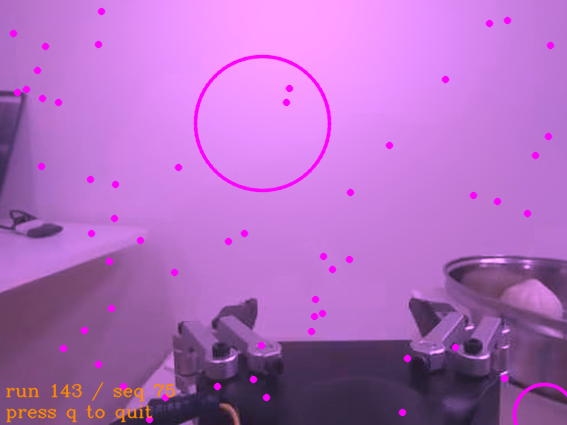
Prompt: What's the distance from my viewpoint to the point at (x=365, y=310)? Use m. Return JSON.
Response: {"result_m": 0.732}

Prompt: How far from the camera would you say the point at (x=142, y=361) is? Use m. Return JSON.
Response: {"result_m": 0.804}

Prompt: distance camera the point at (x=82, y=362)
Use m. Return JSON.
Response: {"result_m": 0.819}

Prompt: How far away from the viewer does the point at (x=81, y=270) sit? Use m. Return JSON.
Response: {"result_m": 0.794}

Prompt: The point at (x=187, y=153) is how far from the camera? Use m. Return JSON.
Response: {"result_m": 0.740}

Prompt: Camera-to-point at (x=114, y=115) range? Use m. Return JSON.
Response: {"result_m": 0.751}

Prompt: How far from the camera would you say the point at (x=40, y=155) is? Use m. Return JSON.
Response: {"result_m": 0.778}

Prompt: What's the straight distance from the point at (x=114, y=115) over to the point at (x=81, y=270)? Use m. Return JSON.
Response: {"result_m": 0.316}

